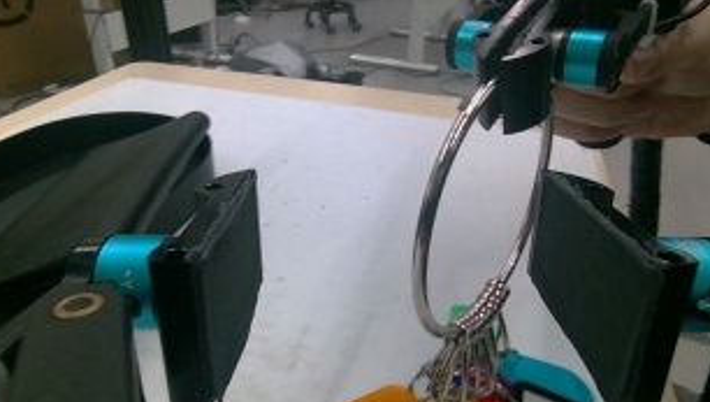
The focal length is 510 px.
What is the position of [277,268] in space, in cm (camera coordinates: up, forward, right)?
(-3.9, 29.4, -4.5)

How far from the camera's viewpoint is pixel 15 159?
368 mm

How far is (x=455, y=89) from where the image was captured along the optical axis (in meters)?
2.457

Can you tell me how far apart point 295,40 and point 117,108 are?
278.0 centimetres

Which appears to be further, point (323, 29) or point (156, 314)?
point (323, 29)

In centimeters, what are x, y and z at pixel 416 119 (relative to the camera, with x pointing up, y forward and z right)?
(7.9, 49.1, 6.0)

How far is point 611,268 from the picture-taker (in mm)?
80

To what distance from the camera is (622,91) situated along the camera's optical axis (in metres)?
0.217

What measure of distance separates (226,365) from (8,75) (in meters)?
2.622

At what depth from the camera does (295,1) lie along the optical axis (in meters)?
3.961

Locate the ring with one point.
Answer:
(476,212)

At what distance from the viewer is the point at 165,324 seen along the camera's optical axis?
72mm

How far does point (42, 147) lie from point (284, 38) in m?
2.948

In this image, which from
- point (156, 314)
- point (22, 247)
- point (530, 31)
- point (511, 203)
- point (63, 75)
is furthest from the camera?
point (63, 75)

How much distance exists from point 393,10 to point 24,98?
8.932ft

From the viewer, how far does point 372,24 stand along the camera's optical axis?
3559mm

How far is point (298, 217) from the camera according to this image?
1.118 feet

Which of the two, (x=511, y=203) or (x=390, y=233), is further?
(x=511, y=203)
